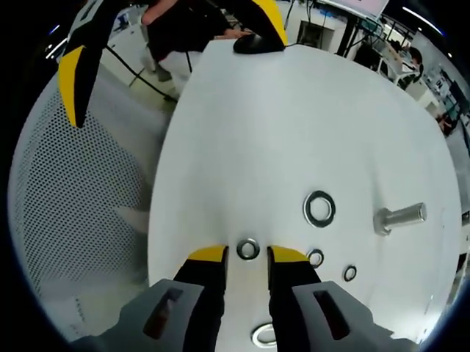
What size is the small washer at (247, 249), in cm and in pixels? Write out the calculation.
Physical span ≈ 1.8 cm
Opposite edges: (237, 252), (259, 246)
Apparent span = √((259 − 237)² + (252 − 246)²) = 23 px
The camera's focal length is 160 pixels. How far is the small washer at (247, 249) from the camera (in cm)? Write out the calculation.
Depth = focal length × physical span / apparent span = 160 × 1.8 / 23 = 12.5 cm
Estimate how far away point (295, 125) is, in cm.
15.9
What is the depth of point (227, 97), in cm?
17.5
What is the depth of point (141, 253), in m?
0.123
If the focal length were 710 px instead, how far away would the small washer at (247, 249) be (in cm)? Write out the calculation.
Depth = focal length × physical span / apparent span = 710 × 1.8 / 23 = 55.6 cm
